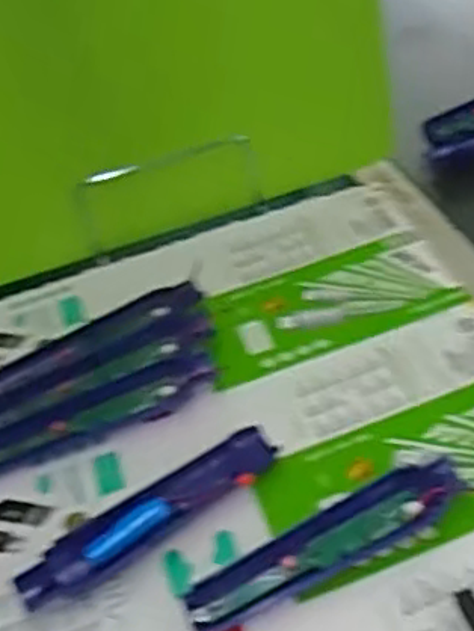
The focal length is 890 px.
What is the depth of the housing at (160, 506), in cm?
52.8
